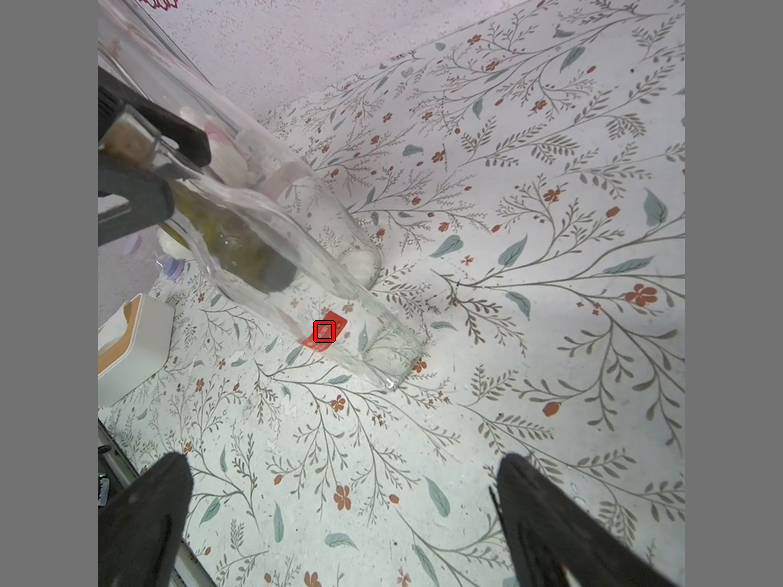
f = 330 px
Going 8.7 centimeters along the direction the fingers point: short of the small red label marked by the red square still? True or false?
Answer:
True
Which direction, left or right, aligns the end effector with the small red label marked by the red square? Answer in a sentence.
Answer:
From the hand's current position, the small red label marked by the red square is to the left.
